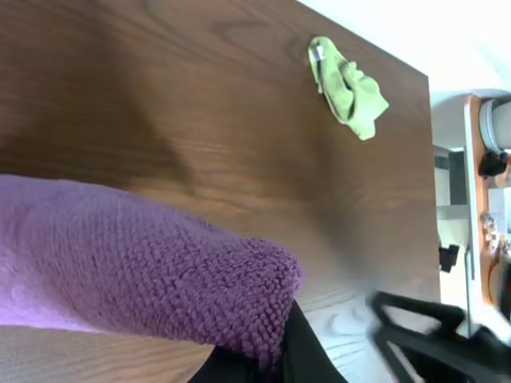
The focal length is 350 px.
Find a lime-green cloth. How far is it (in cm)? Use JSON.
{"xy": [356, 101], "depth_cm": 59.8}
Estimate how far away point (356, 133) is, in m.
0.669
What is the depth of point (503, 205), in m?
1.144
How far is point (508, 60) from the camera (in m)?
0.919
